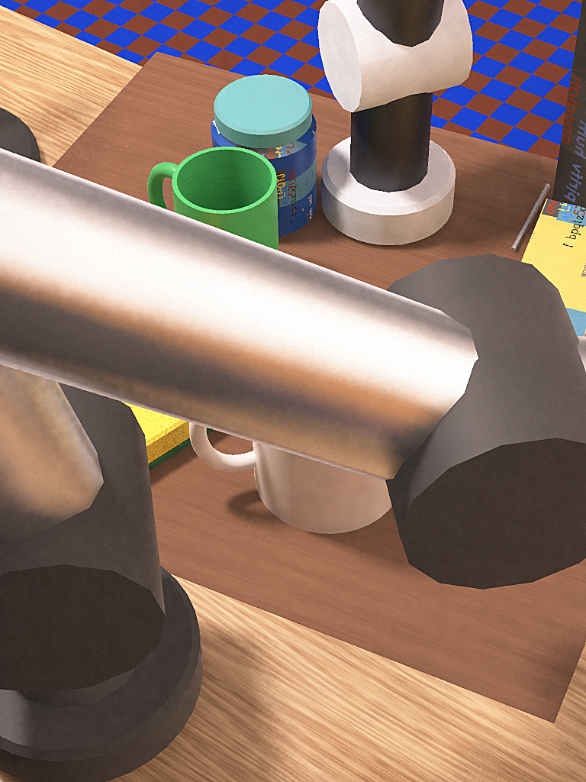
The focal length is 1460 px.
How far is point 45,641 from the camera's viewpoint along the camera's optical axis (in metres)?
0.66

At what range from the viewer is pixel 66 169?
1.08 m

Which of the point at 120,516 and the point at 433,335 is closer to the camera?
the point at 433,335

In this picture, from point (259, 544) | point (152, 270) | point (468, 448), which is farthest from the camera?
point (259, 544)

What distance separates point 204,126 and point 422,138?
0.674 feet

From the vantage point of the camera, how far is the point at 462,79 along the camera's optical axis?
94.9 centimetres

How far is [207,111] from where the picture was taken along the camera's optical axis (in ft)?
3.69

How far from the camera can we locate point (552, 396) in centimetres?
59.8

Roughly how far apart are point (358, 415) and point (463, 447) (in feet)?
0.14

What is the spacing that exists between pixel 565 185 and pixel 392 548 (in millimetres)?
298

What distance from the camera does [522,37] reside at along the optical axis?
247.3 cm

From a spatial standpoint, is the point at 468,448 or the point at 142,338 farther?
the point at 468,448

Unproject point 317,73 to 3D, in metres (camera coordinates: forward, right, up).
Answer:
(2.411, 0.041, 0.524)

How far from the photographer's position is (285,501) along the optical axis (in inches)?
33.13

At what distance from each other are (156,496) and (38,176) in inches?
14.22

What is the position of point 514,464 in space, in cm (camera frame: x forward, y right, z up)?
(58.8, 8.9, -3.0)

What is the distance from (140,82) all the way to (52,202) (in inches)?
25.36

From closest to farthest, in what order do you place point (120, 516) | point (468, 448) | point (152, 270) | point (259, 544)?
point (152, 270), point (468, 448), point (120, 516), point (259, 544)

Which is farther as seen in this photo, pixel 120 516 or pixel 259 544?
pixel 259 544

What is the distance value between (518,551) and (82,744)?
24.4 centimetres

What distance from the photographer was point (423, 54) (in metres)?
0.92

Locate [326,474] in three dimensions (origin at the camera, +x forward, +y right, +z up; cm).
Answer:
(81.1, 1.8, -4.6)

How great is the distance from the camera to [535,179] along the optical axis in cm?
106.6
